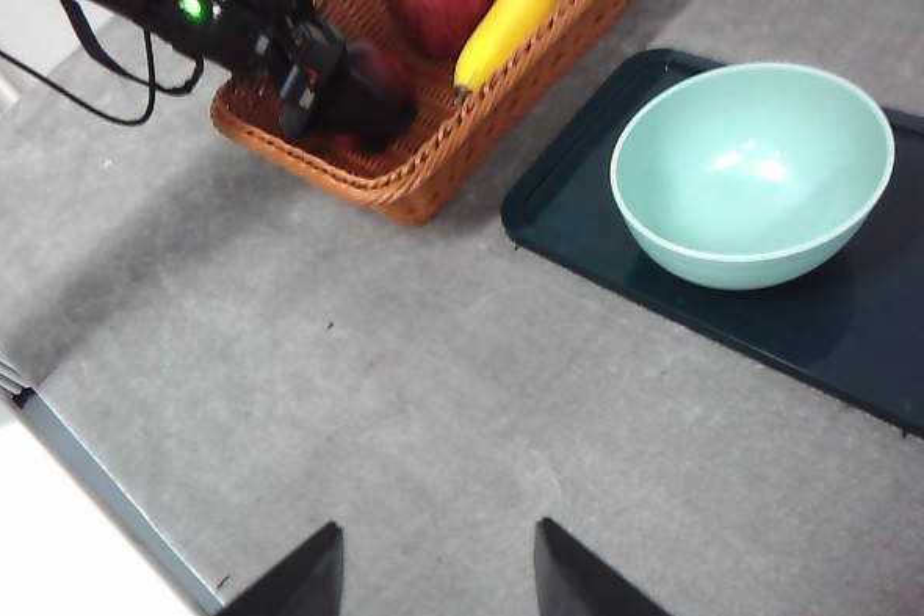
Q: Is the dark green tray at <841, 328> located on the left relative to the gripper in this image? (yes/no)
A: No
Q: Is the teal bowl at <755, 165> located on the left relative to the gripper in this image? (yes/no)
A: No
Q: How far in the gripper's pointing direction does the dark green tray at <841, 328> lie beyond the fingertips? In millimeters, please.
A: That'd be 212 millimeters.
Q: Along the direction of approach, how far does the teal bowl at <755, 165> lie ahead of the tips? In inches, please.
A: Still 11 inches.
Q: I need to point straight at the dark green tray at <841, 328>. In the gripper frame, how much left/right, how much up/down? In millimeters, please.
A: It's 189 millimeters right and 28 millimeters down.
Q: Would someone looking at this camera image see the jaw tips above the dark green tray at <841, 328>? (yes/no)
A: No.
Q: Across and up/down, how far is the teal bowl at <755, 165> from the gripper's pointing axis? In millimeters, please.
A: The gripper should go 172 millimeters right and 39 millimeters up.
